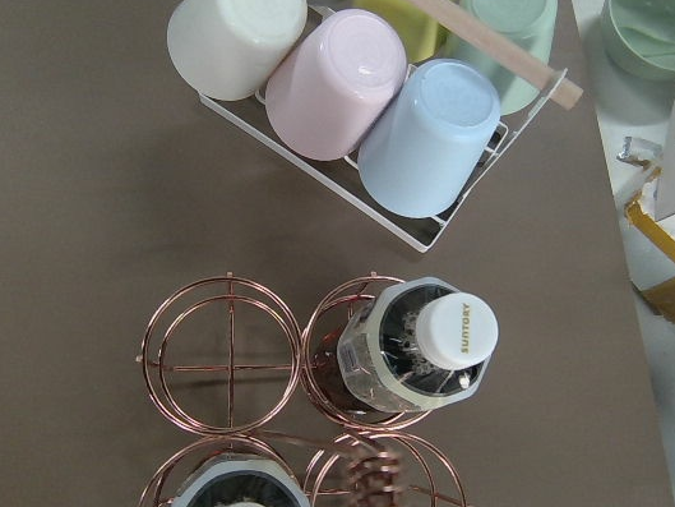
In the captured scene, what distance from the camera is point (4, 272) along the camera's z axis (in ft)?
1.457

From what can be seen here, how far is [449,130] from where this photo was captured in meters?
0.331

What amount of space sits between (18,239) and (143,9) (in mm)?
221

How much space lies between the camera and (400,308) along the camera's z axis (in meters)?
0.306

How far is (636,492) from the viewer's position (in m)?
0.451

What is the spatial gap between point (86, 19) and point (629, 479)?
57.6 centimetres

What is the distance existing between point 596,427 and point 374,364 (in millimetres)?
248

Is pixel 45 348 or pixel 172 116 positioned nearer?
pixel 45 348

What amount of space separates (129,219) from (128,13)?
0.184 meters

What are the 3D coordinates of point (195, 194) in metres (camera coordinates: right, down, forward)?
(-0.113, -0.047, 0.475)

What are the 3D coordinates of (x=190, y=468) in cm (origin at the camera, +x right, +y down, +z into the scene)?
(-10.5, 15.4, 42.3)

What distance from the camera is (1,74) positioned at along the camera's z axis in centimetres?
48.4

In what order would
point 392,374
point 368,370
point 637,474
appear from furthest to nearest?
point 637,474, point 368,370, point 392,374

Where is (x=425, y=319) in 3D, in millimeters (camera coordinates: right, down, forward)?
(41, 31, 279)

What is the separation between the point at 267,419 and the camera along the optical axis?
416 millimetres

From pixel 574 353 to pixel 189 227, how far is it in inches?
12.70

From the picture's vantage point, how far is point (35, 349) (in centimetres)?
43.3

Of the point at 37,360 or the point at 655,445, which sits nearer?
the point at 37,360

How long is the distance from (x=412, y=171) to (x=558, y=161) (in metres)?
0.211

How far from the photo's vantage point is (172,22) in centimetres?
38.4

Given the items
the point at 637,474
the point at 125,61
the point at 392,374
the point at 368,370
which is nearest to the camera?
the point at 392,374

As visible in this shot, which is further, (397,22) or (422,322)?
(397,22)

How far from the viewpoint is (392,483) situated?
32.3cm
